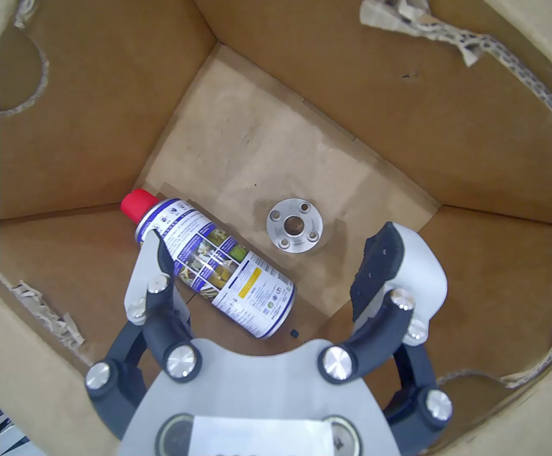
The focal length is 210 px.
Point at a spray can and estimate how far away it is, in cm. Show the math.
Position in the image: (238, 282)
Endpoints: (125, 197), (285, 318)
Span in the image = √((285 - 125)² + (318 - 197)²) = 201 px
Real span ≈ 19.1 cm
Depth = focal length × real span / span in the image = 210 × 19.1 / 201 = 20.0 cm
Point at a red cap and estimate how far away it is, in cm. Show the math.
Position in the image: (139, 201)
Endpoints: (126, 215), (148, 192)
Span in the image = √((148 - 126)² + (215 - 192)²) = 32 px
Real span ≈ 3.0 cm
Depth = focal length × real span / span in the image = 210 × 3.0 / 32 = 19.7 cm
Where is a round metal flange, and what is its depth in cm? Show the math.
Position in the image: (294, 222)
Endpoints: (267, 225), (322, 225)
Span in the image = 322 - 267 = 55 px
Real span ≈ 5.5 cm
Depth = focal length × real span / span in the image = 210 × 5.5 / 55 = 21.0 cm
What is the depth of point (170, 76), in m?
0.188
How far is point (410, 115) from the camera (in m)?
0.115
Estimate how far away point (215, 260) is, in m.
0.184
